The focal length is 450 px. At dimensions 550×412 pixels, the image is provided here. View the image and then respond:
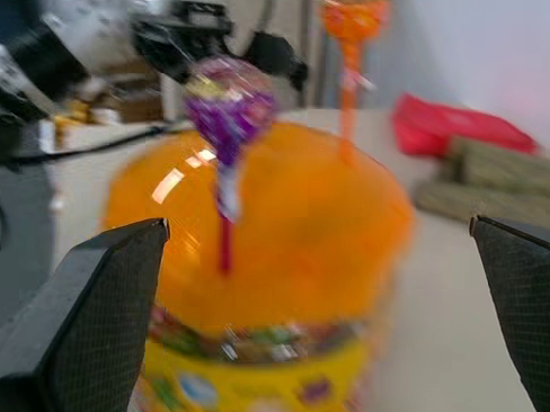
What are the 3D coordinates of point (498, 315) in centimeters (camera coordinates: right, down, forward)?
(4.6, 2.3, 9.0)

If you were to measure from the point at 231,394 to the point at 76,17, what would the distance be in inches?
12.57

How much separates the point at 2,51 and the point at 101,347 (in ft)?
1.21

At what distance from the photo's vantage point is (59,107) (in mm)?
383

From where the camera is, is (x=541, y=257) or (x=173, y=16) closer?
(x=541, y=257)

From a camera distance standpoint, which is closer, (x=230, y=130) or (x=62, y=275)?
(x=62, y=275)

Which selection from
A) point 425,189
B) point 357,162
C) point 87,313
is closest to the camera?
point 87,313

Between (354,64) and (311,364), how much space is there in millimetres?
125

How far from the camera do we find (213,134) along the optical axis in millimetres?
127

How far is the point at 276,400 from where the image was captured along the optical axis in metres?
0.19

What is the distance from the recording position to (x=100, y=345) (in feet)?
0.23

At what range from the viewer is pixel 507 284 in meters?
0.09

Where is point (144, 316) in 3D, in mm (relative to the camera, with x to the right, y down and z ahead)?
(-25, 22, 89)

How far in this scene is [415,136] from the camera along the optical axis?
0.66 m

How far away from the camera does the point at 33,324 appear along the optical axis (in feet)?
0.20

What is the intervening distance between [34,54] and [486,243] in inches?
14.69

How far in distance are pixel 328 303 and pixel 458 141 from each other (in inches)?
19.03

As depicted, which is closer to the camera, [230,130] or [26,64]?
[230,130]

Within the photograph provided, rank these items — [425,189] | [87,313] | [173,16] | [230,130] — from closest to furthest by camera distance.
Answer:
1. [87,313]
2. [230,130]
3. [173,16]
4. [425,189]

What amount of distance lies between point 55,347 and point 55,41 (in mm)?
364

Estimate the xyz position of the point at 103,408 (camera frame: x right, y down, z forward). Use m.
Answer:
(-0.026, 0.031, 0.070)

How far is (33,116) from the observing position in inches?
14.77

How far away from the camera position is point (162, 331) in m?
0.18
